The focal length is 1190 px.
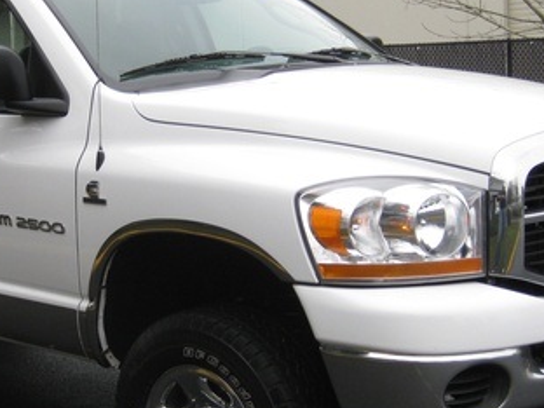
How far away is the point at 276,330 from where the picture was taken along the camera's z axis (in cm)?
365

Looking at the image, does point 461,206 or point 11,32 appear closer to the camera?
point 461,206

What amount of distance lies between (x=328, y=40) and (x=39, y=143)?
1417mm

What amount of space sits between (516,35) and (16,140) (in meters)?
15.4

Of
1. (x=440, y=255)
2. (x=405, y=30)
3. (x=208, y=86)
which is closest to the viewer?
(x=440, y=255)

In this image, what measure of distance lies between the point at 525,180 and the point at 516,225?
14 cm

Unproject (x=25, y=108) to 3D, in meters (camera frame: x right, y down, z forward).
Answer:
(-0.88, -0.34, 4.22)

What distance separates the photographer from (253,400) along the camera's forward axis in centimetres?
358

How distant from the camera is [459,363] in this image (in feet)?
10.8

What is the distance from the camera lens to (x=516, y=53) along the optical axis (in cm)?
1695

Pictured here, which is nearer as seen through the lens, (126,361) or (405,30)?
(126,361)

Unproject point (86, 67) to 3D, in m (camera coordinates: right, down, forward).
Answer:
(-0.67, -0.49, 4.24)

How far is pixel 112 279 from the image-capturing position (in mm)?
4142

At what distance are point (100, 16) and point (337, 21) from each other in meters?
1.39

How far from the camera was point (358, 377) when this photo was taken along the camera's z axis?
3.37 metres

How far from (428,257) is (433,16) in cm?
1735

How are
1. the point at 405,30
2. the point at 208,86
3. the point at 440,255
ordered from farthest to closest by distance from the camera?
the point at 405,30
the point at 208,86
the point at 440,255

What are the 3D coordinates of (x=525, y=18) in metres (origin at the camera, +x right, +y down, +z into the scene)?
(3.91, -2.87, 18.93)

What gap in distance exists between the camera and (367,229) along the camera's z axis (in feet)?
11.1

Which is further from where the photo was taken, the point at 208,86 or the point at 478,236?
the point at 208,86

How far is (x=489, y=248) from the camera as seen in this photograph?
11.1ft

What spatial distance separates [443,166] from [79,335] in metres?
1.51

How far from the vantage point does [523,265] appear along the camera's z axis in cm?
345
